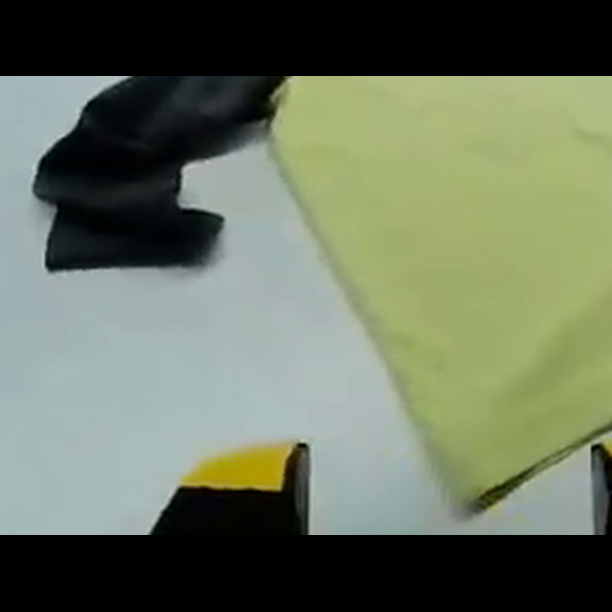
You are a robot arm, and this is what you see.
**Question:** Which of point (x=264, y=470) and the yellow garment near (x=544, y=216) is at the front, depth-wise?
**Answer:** point (x=264, y=470)

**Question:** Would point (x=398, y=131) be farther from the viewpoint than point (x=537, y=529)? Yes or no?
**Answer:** yes

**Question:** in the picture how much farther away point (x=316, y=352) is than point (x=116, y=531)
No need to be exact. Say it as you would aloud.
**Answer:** four centimetres

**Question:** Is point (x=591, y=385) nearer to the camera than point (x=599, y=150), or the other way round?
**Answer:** point (x=591, y=385)

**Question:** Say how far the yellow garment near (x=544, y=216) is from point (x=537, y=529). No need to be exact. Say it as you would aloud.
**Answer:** fifteen centimetres

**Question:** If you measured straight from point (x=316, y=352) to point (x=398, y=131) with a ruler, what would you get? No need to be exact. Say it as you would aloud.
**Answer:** fifteen centimetres

